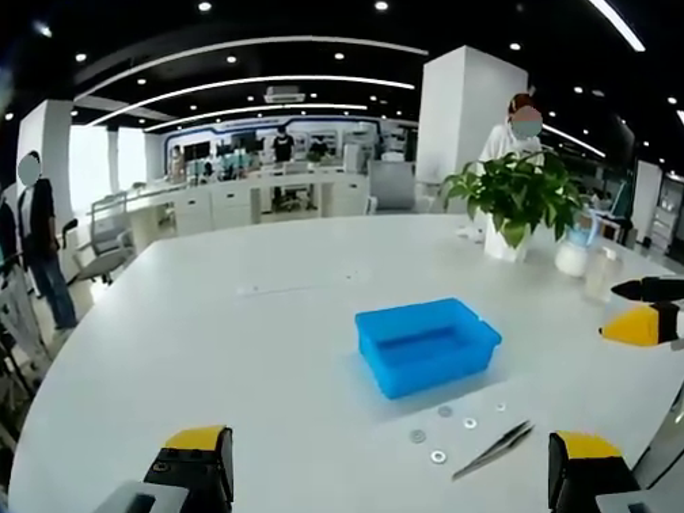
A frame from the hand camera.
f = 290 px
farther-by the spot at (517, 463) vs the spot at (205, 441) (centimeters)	11.2
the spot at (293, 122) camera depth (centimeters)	504.2
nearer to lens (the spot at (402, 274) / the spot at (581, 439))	spot at (581, 439)
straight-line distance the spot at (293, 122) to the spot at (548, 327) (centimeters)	552.5
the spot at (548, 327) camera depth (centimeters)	41.1
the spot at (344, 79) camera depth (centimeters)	401.1
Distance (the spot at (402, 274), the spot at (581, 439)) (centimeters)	57.4
